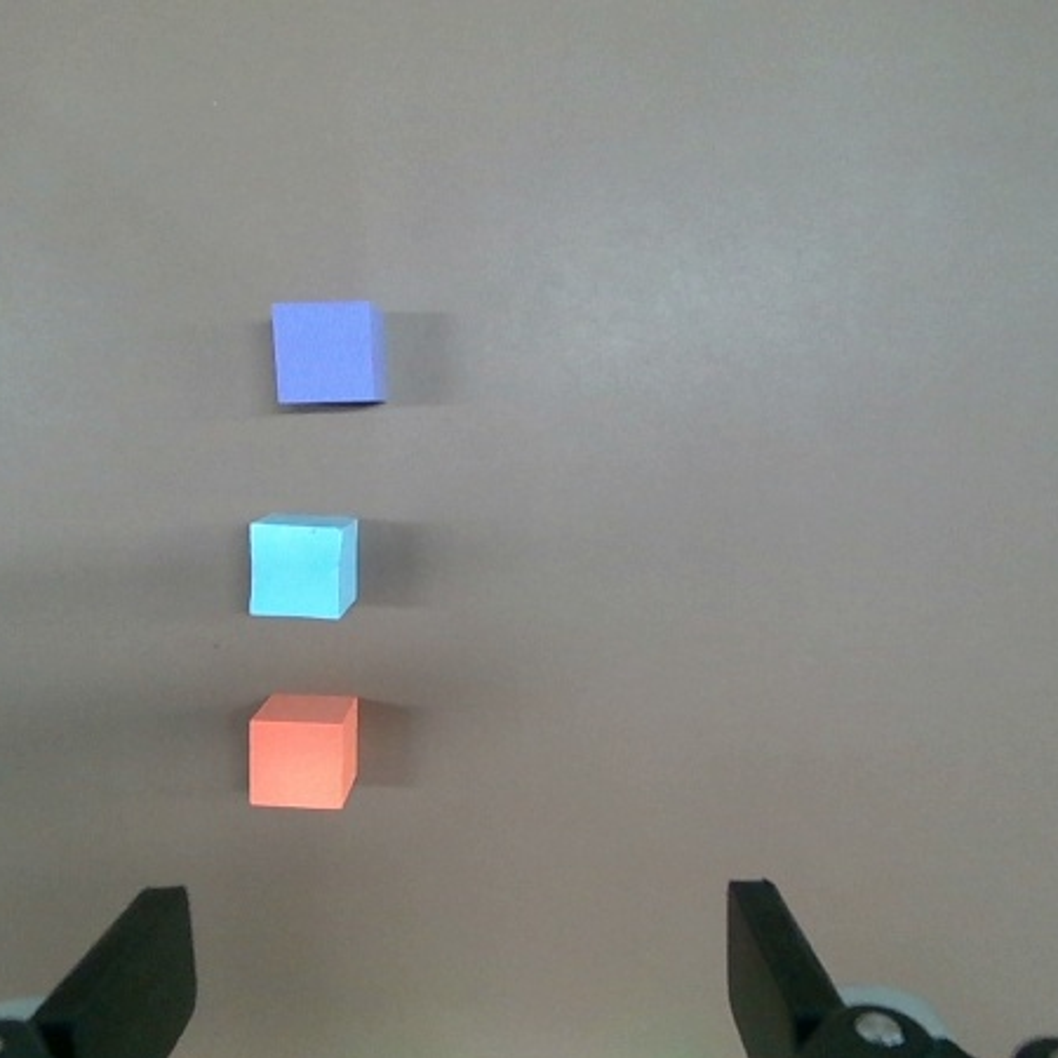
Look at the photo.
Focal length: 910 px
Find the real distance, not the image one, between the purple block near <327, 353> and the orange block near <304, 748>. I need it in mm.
257 millimeters
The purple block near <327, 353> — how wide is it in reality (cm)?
7 centimeters
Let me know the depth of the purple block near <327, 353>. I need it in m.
0.56 meters
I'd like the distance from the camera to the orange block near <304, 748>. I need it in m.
0.60 meters
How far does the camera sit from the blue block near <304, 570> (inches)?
23 inches
